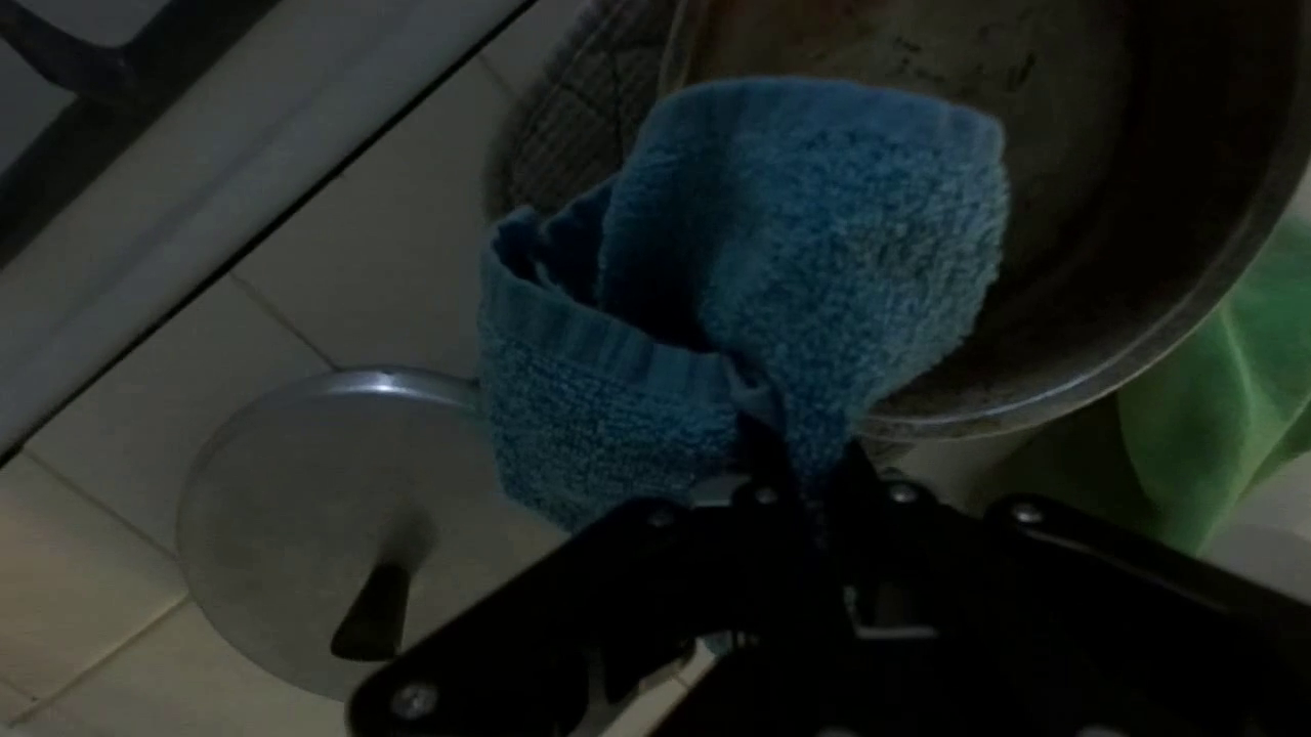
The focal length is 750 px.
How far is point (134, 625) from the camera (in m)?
0.32
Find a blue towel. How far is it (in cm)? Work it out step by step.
Position in the image: (758, 279)
Edges: (480, 333), (999, 246)
Size in the image = √((999 - 480)² + (333 - 246)²) = 526 px
Physical size ≈ 10.2 cm
Distance from the camera = focal length · physical size / size in the image = 750 · 10.2 / 526 = 14.5 cm
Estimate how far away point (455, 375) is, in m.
0.27
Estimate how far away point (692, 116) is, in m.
0.13
